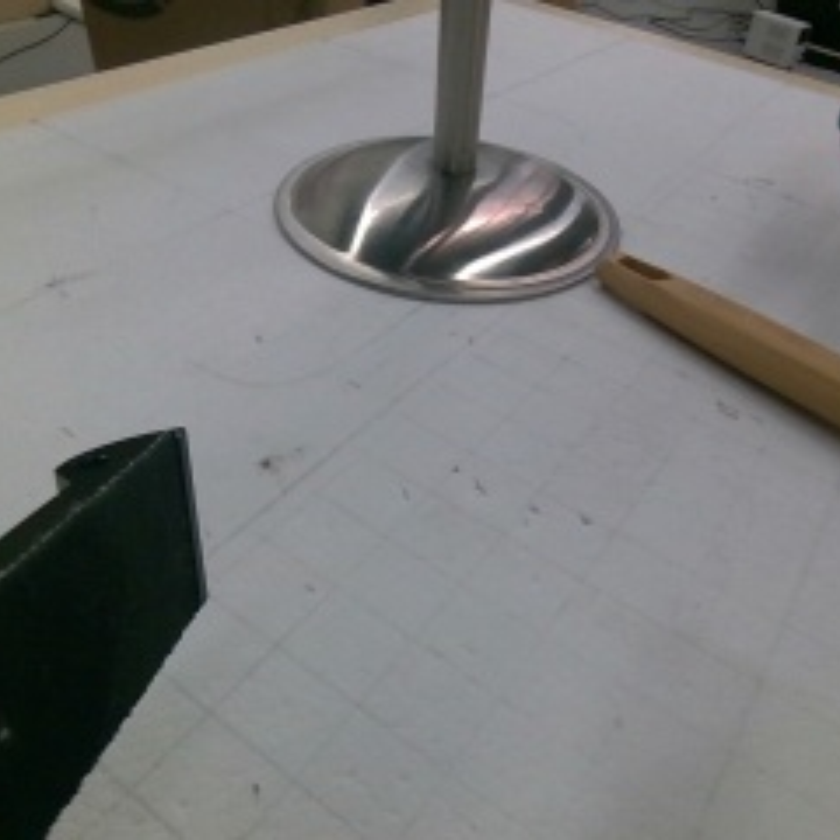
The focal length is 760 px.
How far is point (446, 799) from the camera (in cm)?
15.0
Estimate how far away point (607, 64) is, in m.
0.527
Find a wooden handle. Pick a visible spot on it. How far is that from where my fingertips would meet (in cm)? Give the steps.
Where the fingertips would meet: at (551, 470), depth ≈ 11.4 cm
Wooden handle: at (757, 344), depth ≈ 25.8 cm
Ahead = object depth - fingertip depth = 25.8 - 11.4 = 14.4 cm
Right of the fingertips ≈ 8.2 cm
Down from the fingertips ≈ -3.3 cm
Straight-line distance = √(ahead² + right² + down²) = √(14.4² + 8.2² + (-3.3)²) = 16.9 cm
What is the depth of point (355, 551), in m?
0.193
